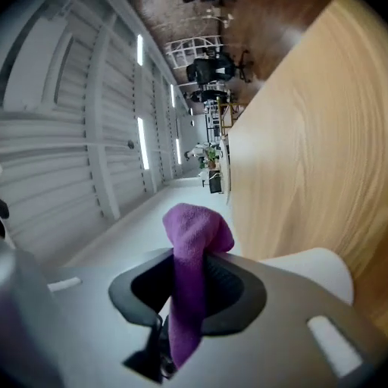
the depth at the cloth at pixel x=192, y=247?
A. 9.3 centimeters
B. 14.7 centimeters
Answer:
A
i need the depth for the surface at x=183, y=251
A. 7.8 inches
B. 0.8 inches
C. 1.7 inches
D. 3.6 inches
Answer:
D
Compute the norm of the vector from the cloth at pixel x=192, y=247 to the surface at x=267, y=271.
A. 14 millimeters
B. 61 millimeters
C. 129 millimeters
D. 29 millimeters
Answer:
B
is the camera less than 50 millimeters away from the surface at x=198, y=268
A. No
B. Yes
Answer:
A
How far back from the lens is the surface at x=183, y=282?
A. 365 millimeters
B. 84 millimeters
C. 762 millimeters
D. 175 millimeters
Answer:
B
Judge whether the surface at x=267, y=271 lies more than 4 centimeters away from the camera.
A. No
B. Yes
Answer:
B
